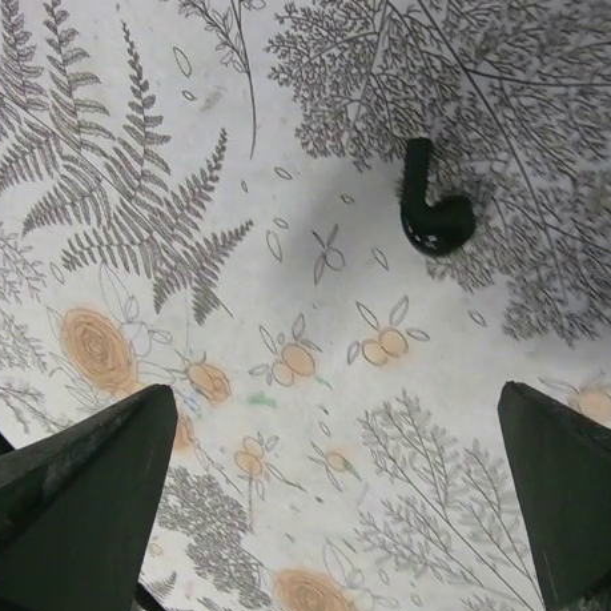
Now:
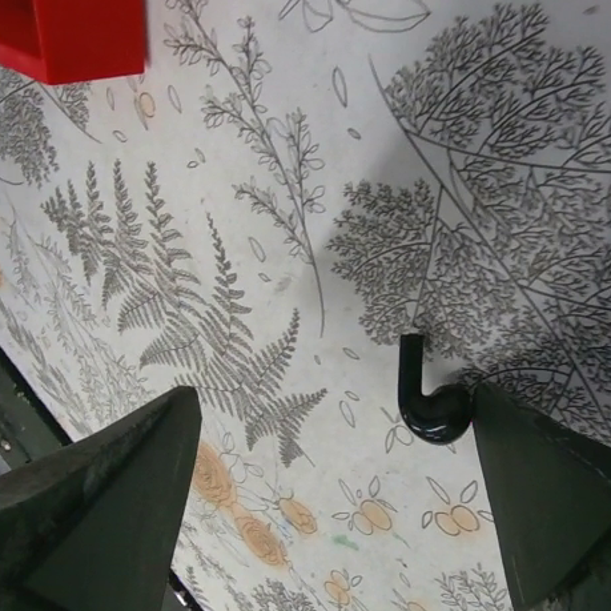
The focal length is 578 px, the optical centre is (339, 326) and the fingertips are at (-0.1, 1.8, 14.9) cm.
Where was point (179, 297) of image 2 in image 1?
[80, 135]
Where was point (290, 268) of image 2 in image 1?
[221, 80]
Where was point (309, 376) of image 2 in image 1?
[233, 208]
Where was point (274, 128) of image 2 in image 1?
out of view
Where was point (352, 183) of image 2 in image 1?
out of view
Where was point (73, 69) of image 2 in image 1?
out of view
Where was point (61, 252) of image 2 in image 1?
out of view
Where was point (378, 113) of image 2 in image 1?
out of view
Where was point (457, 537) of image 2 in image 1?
[384, 366]
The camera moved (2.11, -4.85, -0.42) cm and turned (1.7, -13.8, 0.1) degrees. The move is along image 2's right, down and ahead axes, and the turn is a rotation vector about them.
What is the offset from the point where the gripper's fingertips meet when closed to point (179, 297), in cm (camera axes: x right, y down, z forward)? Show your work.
Same point in image 1: (80, 135)
Lens distortion: small
With the camera's turn undone = (80, 135) rotated by (-1.7, 13.8, -0.1) degrees = (235, 167)
Shift in y = 167 - 297 = -130 px
Pixels from centre = 167 - 326 = -159 px
Depth = (focal length * move down - pixels from centre * move ahead) / shift = (578 * (-4.85) - (-159) * (-0.42)) / (-130) = (-2803.3 - 66.78) / (-130) = -2870.08 / (-130) = 22.1 cm
Right of the camera = (x - centre x) * depth / focal length = (179 - 339) * 22.1 / 578 = -6.1 cm
Down from the camera = (y - centre y) * depth / focal length = (297 - 326) * 22.1 / 578 = -1.1 cm
From the fingertips = (right, down, depth) - fingertips = (-6.1, -1.1, 22.1) - (-0.1, 1.8, 14.9) = (-6.0, -2.9, 7.2) cm
Between the fingers? no
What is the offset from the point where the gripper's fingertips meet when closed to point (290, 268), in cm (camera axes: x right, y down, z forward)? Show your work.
Same point in image 1: (221, 80)
Lens distortion: small
With the camera's turn undone = (221, 80) rotated by (-1.7, 13.8, -0.1) degrees = (362, 105)
Shift in y = 105 - 268 = -163 px
Pixels from centre = 105 - 326 = -221 px
Depth = (focal length * move down - pixels from centre * move ahead) / shift = (578 * (-4.85) - (-221) * (-0.42)) / (-163) = (-2803.3 - 92.82) / (-163) = -2896.12 / (-163) = 17.8 cm
Right of the camera = (x - centre x) * depth / focal length = (290 - 339) * 17.8 / 578 = -1.5 cm
Down from the camera = (y - centre y) * depth / focal length = (268 - 326) * 17.8 / 578 = -1.8 cm
From the fingertips = (right, down, depth) - fingertips = (-1.5, -1.8, 17.8) - (-0.1, 1.8, 14.9) = (-1.4, -3.6, 2.9) cm
Between the fingers? no
